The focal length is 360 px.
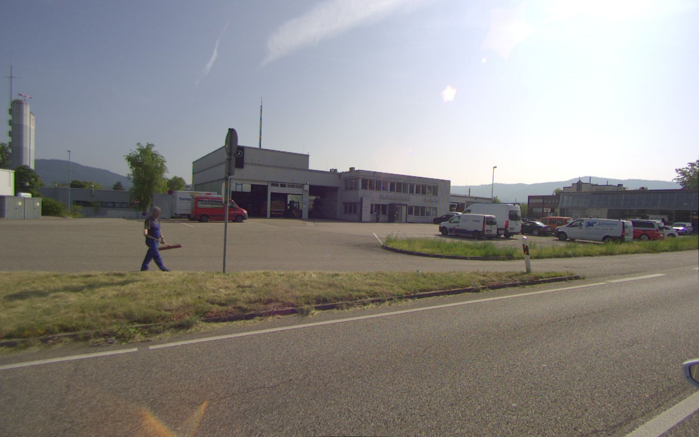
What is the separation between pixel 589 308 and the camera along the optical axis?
6.25 meters

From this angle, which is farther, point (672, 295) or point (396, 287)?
point (672, 295)

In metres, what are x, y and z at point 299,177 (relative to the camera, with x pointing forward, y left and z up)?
(47.76, 7.06, 5.63)

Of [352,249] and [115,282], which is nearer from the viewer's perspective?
[115,282]

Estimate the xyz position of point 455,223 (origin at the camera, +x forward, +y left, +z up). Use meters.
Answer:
(27.58, -7.95, -0.16)

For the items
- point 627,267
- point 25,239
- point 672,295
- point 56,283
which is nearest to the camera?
point 56,283

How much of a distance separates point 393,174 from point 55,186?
70875 mm

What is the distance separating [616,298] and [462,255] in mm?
7950

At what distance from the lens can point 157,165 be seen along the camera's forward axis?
75146 millimetres

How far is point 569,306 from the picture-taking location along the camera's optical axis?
651 centimetres

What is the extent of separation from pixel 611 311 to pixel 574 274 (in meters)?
4.55

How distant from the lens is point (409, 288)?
7181 millimetres

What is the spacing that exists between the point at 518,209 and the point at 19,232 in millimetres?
31001

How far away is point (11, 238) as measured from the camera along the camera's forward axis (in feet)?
46.7

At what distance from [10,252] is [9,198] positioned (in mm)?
33745

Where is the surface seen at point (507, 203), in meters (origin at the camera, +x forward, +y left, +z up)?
(27.83, -12.06, 1.29)

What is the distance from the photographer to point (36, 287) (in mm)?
5775

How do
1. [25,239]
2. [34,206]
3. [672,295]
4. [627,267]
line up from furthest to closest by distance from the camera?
[34,206]
[25,239]
[627,267]
[672,295]

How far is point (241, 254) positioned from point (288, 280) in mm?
6278

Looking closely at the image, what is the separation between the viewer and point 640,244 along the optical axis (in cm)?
2259

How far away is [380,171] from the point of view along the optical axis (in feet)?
161

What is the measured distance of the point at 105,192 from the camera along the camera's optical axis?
7788 cm

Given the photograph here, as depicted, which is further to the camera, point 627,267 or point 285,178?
point 285,178
